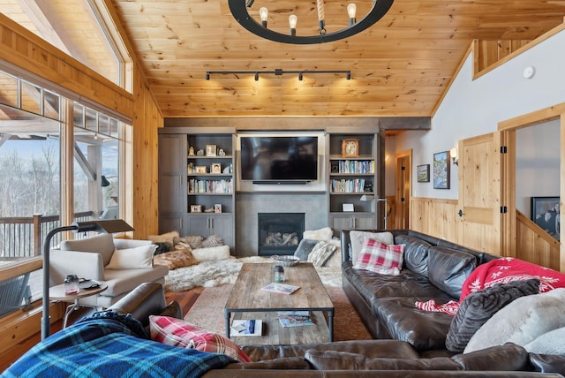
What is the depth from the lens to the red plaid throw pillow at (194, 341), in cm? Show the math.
Edges: (149, 333), (249, 358)
Physical size across the line of sight ~ 38.8 cm
Size in pixels = sqrt((249 - 149)**2 + (358 - 333)**2) = 103 px
Focal length ~ 300 px
Distance = focal length * physical size / size in pixels = 300 * 38.8 / 103 = 113.0 cm
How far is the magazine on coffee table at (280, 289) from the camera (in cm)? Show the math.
Edges: (263, 286), (296, 291)
Physical size across the line of sight ~ 28.5 cm
Size in pixels = sqrt((296 - 263)**2 + (291 - 286)**2) = 33 px
Distance = focal length * physical size / size in pixels = 300 * 28.5 / 33 = 259.1 cm
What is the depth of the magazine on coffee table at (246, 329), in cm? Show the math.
Edges: (230, 327), (262, 327)
Physical size across the line of sight ~ 26.1 cm
Size in pixels = 262 - 230 = 32 px
Distance = focal length * physical size / size in pixels = 300 * 26.1 / 32 = 244.7 cm
